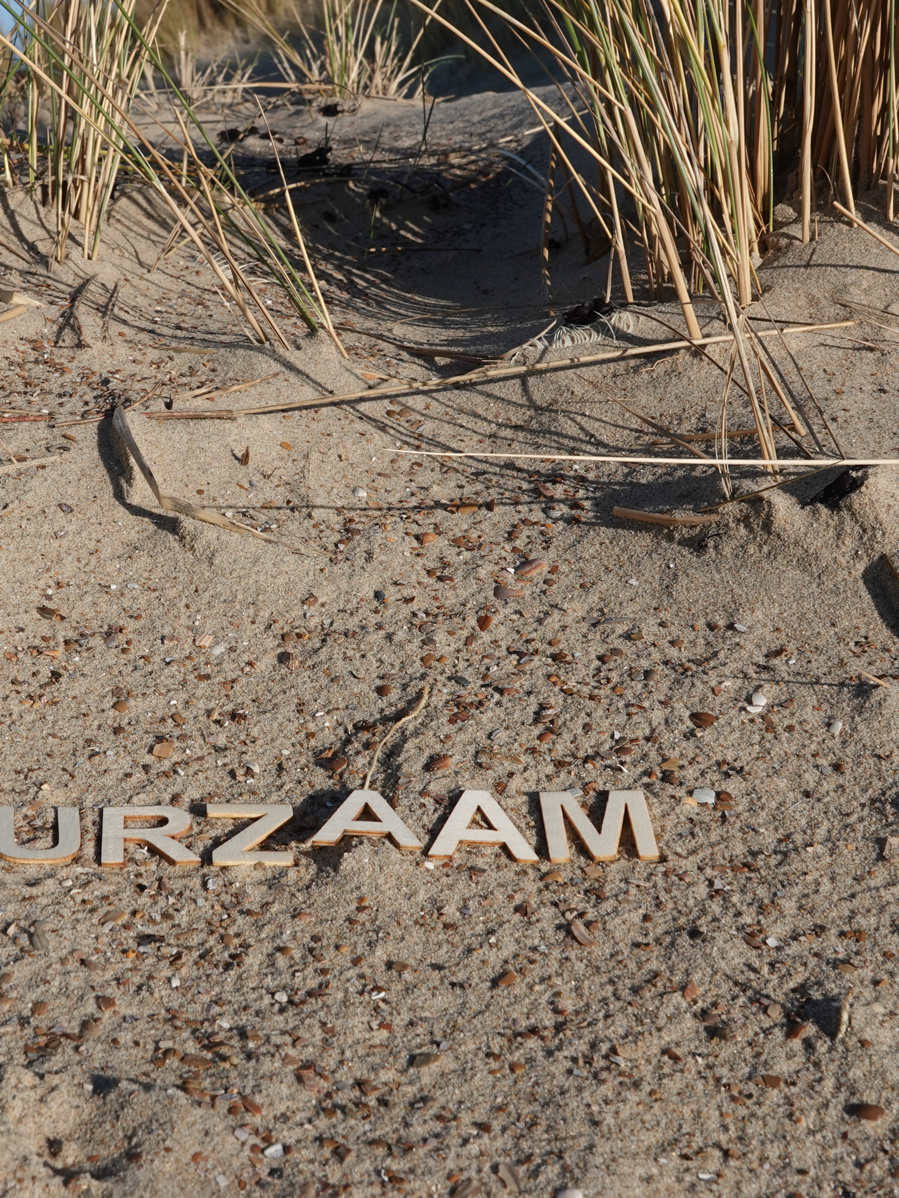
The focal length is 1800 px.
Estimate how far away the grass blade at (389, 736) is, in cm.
95.7
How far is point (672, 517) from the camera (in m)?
1.217
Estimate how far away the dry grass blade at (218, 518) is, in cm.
128.7
